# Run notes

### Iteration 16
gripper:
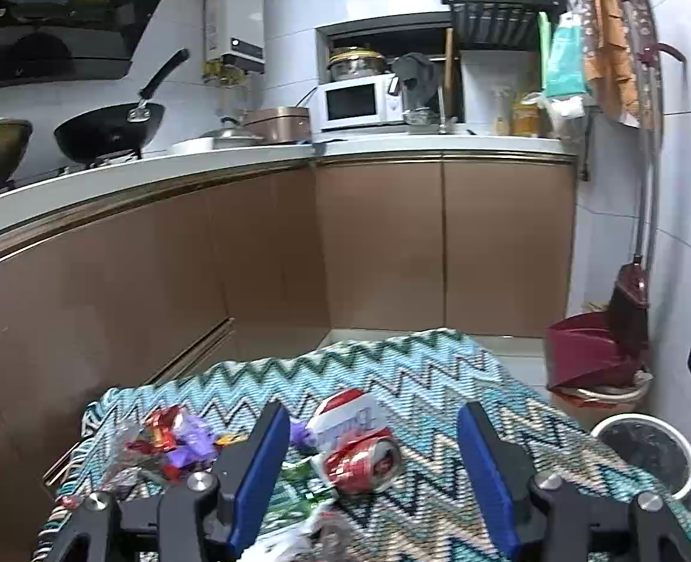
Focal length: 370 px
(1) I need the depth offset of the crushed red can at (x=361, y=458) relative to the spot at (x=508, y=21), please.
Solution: -731 millimetres.
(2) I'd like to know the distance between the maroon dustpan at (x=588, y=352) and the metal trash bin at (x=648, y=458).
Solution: 303 millimetres.
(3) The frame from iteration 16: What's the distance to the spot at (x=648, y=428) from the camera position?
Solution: 516 millimetres.
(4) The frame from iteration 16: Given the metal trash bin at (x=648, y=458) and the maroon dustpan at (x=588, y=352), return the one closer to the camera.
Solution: The metal trash bin.

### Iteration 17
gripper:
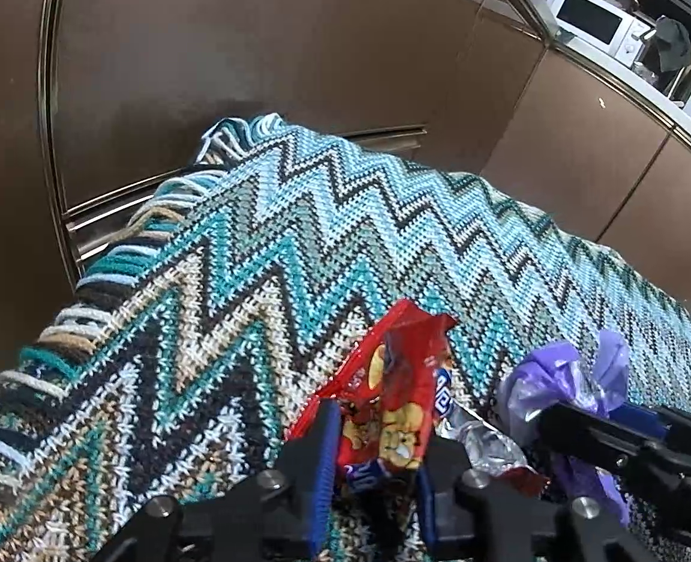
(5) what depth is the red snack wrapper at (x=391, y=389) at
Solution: 97 millimetres.
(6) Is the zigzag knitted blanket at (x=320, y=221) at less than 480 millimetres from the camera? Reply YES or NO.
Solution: YES.
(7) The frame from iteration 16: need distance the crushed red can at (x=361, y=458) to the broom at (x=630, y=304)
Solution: 691 millimetres.
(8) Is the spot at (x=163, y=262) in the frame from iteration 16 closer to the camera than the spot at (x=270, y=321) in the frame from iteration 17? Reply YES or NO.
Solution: NO.
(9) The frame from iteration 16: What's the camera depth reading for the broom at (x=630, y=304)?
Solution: 617 millimetres.
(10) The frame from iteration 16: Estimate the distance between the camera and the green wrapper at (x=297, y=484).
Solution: 277 millimetres.
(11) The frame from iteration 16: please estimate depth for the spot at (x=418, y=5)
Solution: 1411 millimetres.
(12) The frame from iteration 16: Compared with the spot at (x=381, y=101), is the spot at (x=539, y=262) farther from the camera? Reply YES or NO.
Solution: NO.
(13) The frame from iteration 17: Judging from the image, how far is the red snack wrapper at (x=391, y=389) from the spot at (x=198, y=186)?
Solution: 161 millimetres.
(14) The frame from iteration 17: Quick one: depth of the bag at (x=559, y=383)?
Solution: 123 millimetres.
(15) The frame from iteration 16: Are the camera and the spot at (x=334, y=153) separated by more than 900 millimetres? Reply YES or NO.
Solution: YES.
